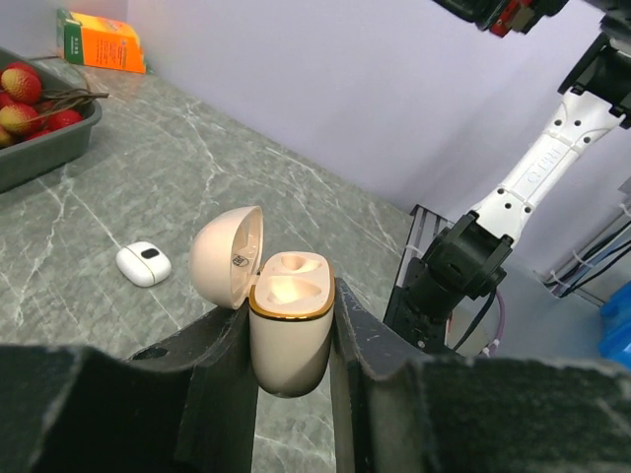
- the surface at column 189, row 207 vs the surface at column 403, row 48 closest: The surface at column 189, row 207
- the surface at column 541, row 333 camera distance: 0.61 meters
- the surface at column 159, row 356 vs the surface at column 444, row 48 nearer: The surface at column 159, row 356
